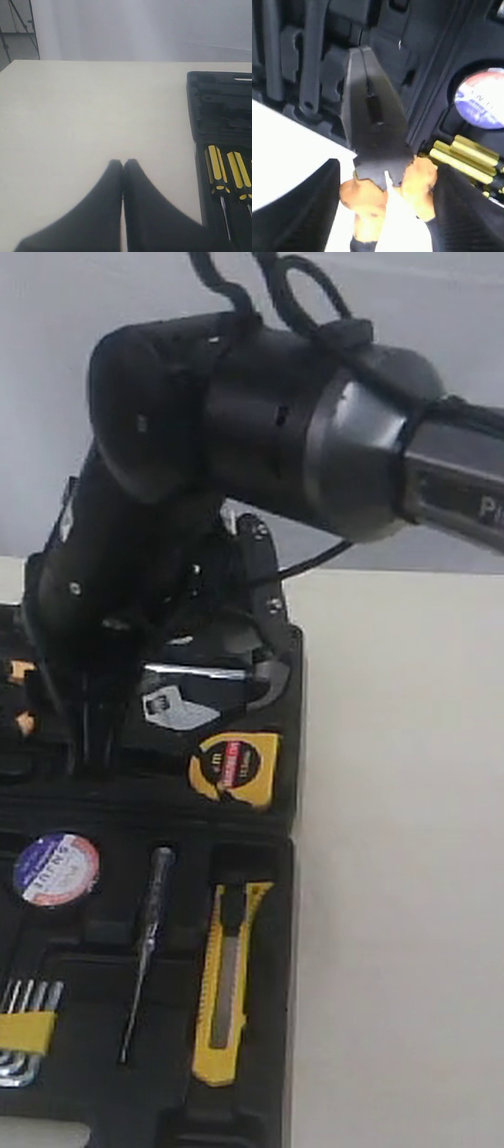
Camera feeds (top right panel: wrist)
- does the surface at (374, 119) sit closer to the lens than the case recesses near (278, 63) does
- Yes
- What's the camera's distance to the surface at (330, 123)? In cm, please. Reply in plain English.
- In camera coordinates, the surface at (330, 123) has a depth of 28.5 cm.
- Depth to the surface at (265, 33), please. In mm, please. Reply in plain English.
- The surface at (265, 33) has a depth from the camera of 242 mm.
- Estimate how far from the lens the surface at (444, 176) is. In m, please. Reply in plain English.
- The z-distance from the camera to the surface at (444, 176) is 0.106 m.
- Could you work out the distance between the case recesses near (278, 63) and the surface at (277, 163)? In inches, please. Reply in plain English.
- A string stretched from the case recesses near (278, 63) to the surface at (277, 163) would measure 8.9 in.
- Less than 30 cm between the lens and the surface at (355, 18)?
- Yes
